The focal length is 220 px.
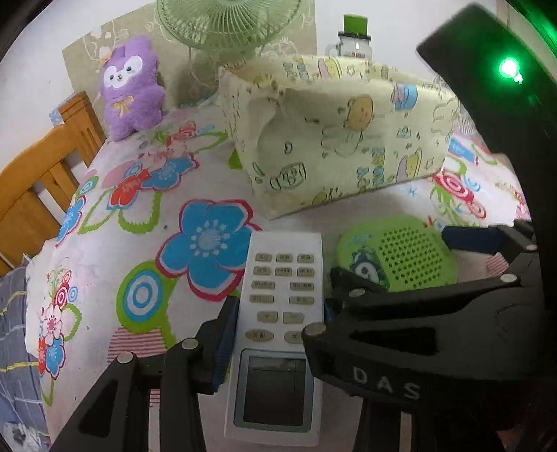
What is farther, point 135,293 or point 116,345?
point 135,293

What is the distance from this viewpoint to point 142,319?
0.396 feet

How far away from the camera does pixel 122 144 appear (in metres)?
0.325

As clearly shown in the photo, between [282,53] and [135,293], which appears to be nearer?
[135,293]

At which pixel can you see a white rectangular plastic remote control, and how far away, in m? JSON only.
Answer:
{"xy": [280, 332], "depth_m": 0.096}

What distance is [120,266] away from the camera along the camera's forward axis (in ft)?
0.490

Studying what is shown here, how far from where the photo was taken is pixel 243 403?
0.073m

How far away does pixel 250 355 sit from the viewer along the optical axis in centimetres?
8.9

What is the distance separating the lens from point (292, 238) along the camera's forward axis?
0.134m

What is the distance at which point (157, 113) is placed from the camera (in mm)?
348

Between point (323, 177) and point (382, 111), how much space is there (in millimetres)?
61

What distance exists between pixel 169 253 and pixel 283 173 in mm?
103

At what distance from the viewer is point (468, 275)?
123 millimetres

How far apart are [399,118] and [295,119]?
0.254 ft

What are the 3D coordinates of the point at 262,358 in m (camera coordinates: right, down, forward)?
(-0.007, 0.059, 0.088)

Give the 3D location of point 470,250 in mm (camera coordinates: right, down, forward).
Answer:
(136, 13, 114)

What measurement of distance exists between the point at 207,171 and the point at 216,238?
0.092 meters

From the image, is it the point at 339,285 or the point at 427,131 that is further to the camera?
the point at 427,131
